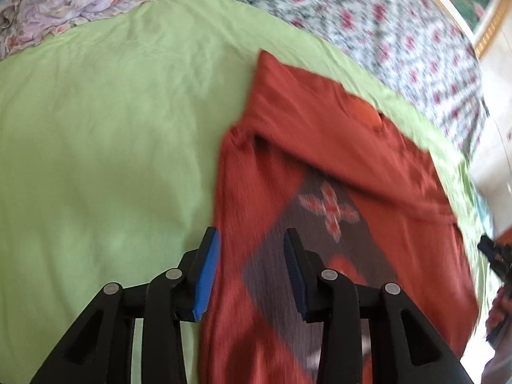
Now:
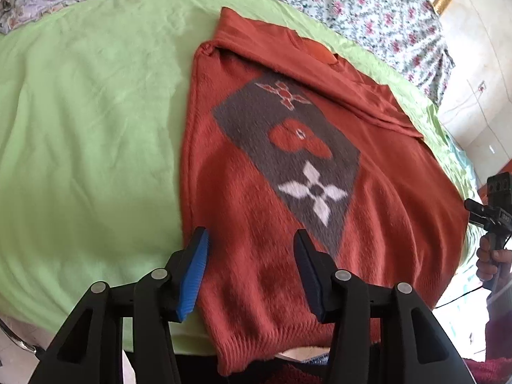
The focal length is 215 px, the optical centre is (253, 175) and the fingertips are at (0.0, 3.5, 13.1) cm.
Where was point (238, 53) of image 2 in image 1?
[279, 147]
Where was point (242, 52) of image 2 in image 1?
[285, 145]
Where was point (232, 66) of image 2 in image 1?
[271, 165]
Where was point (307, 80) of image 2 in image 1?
[357, 180]
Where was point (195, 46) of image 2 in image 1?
[223, 125]
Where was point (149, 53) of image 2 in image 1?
[159, 135]
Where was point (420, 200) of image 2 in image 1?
[443, 315]
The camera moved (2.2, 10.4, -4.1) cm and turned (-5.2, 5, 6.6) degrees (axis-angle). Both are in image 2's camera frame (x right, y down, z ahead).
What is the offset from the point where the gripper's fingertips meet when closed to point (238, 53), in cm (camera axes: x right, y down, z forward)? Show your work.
Match in image 1: (279, 147)
Lens distortion: too large to triangulate
Depth ≈ 24.4 cm
Right of the camera ≈ -1.9 cm
Down from the camera ≈ -15.7 cm
Offset = (right, down, depth) − fingertips = (-1.9, -15.7, 24.4) − (0.0, 3.5, 13.1) = (-1.9, -19.2, 11.3) cm
Would the fingertips close on that exact spot? no
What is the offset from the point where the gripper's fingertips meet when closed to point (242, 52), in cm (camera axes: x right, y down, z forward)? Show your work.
Match in image 1: (285, 145)
Lens distortion: too large to triangulate
Depth ≈ 23.9 cm
Right of the camera ≈ -1.3 cm
Down from the camera ≈ -15.6 cm
Offset = (right, down, depth) − fingertips = (-1.3, -15.6, 23.9) − (0.0, 3.5, 13.1) = (-1.3, -19.1, 10.8) cm
Would the fingertips close on that exact spot? no
